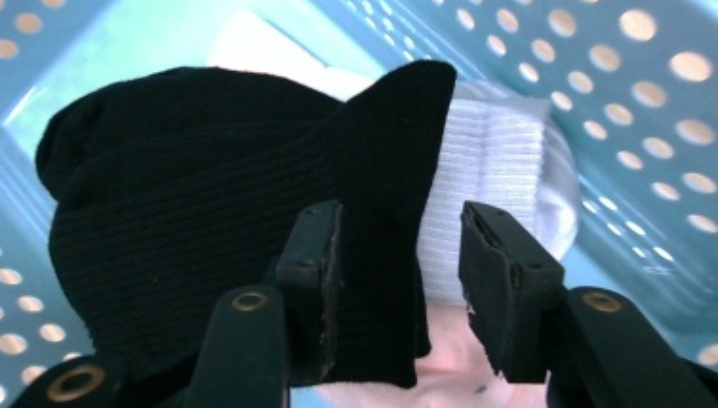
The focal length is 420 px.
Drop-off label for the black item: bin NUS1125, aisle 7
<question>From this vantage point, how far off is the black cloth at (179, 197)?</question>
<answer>Roughly 137 millimetres</answer>
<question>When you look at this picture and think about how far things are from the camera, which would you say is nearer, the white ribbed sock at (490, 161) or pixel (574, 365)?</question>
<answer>Pixel (574, 365)</answer>
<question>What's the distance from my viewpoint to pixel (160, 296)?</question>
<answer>Roughly 125 millimetres</answer>
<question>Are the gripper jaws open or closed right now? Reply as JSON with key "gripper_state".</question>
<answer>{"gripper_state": "open"}</answer>
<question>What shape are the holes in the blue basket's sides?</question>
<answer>The holes are round.</answer>
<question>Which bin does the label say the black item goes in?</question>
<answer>The label says it goes in bin NUS1125.</answer>
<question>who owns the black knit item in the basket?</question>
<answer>Can't tell from the photo.</answer>
